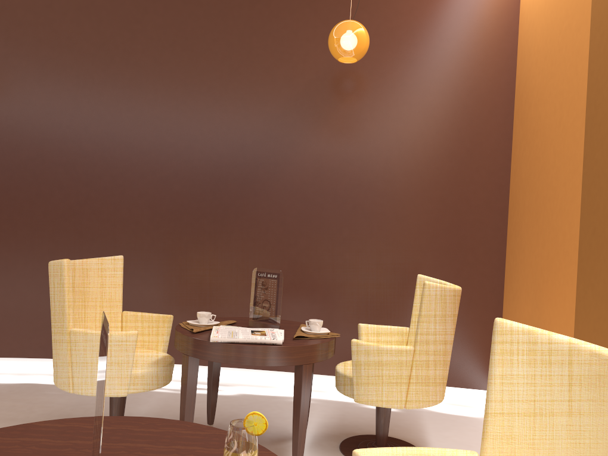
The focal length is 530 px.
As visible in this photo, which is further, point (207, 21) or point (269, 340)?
point (207, 21)

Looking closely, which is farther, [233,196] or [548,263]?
[233,196]

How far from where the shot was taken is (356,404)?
391 centimetres

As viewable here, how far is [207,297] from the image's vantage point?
14.3 feet

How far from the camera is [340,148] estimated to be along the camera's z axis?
4346 mm

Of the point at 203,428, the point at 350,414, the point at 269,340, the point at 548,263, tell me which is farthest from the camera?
the point at 350,414

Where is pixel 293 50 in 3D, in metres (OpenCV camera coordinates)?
(-0.09, -1.48, 4.39)

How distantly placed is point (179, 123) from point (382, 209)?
1823 mm

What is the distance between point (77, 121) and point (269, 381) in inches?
105

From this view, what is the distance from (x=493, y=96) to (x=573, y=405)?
3.47 m

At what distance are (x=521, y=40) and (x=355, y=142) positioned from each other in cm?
149

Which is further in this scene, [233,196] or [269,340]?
[233,196]

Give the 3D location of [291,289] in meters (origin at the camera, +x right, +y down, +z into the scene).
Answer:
(-0.10, 0.50, 4.34)

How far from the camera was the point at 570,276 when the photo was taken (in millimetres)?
2762

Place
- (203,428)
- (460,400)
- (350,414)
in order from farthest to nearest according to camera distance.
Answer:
(460,400), (350,414), (203,428)

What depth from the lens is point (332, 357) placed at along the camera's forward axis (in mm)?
4304

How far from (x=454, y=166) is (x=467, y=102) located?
0.52 meters

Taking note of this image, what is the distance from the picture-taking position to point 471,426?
3584 mm

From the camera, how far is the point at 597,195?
248 cm

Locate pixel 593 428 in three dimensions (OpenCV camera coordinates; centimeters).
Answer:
(63, 44, 115)

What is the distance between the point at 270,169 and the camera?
4379 millimetres

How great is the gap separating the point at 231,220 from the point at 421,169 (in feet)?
5.26

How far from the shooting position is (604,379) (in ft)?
3.77
